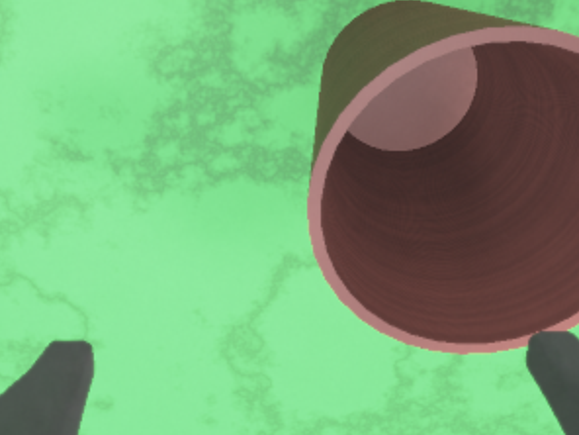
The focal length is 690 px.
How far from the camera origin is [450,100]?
0.792 ft

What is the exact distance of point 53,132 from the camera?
0.24 metres

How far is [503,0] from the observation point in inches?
9.07

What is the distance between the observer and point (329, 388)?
0.30 m

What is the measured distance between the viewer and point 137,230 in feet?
0.86

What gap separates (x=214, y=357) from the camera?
0.960 feet

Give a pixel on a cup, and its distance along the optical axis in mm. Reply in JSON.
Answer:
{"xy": [482, 177], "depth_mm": 221}
